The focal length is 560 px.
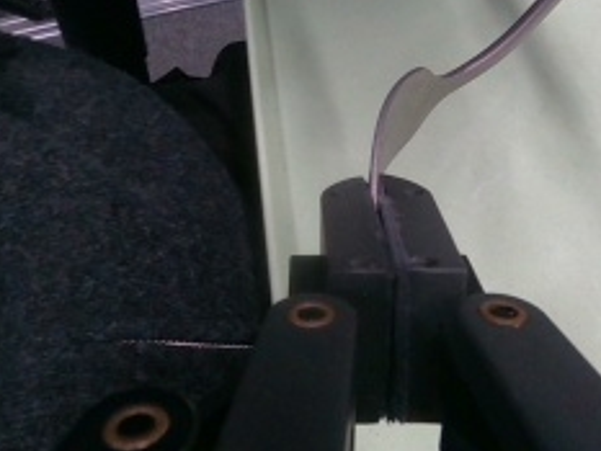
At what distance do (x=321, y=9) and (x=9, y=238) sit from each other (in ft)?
0.56

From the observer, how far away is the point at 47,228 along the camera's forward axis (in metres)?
0.20

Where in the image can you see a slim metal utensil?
(496, 45)

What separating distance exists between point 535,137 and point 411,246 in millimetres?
155

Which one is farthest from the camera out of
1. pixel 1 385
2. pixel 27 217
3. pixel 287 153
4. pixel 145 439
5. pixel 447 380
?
pixel 287 153

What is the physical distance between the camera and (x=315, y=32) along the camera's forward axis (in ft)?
0.86

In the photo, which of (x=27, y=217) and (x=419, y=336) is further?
(x=27, y=217)

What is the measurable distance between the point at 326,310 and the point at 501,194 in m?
0.15

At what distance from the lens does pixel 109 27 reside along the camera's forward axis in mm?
435

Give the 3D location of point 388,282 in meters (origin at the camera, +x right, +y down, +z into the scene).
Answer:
(0.013, 0.008, 0.082)

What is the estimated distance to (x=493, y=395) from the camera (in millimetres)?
62

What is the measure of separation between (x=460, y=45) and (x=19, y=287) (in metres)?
0.20

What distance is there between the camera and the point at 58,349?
18.1cm

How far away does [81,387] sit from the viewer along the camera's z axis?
176mm

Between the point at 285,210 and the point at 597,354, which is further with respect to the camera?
the point at 285,210

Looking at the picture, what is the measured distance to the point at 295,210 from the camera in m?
0.22

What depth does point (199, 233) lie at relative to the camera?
23.5 cm

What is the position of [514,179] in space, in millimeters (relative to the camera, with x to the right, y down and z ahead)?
(82, -18, 212)
